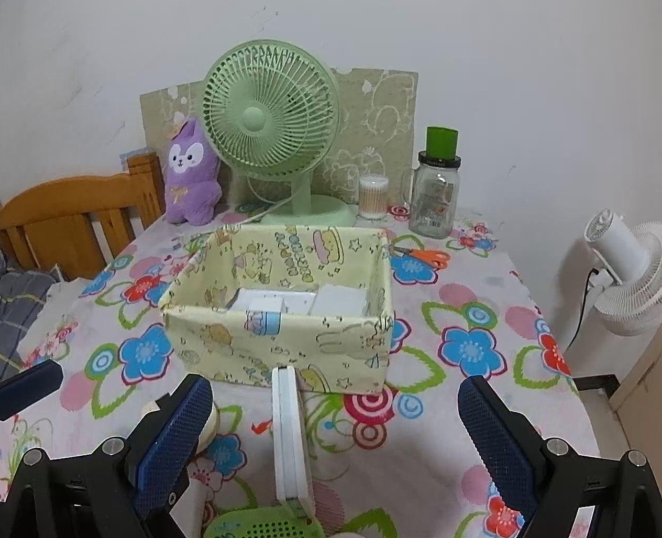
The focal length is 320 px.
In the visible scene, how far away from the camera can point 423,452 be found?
0.230m

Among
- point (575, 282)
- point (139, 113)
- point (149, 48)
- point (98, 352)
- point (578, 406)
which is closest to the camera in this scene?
point (578, 406)

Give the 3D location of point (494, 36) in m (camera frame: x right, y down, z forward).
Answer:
(0.311, -0.456, 0.442)

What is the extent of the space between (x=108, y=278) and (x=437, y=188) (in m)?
0.571

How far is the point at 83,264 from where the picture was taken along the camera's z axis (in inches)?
31.38

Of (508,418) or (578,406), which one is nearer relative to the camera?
(508,418)

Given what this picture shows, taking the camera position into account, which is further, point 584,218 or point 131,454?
point 584,218

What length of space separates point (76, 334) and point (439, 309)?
19.55 inches

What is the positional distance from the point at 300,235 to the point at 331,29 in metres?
0.430

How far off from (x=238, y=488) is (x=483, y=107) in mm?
702

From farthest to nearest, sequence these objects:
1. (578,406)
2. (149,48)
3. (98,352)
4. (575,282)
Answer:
(575,282), (149,48), (98,352), (578,406)

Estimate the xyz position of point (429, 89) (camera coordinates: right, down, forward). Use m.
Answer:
(0.185, -0.346, 0.530)

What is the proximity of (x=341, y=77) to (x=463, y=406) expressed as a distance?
60.0 cm

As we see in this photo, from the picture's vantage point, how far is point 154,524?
0.060m

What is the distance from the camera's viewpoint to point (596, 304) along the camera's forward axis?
1.782 feet

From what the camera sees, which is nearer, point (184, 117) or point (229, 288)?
point (229, 288)

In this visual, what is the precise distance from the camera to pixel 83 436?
0.223 meters

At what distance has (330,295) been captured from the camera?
0.352 metres

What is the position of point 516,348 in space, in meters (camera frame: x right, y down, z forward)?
(0.215, 0.089, 0.323)

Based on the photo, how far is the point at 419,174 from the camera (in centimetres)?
50.4

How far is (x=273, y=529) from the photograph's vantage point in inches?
6.81

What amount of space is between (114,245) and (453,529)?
94.6cm

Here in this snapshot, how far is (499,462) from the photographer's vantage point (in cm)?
7.1
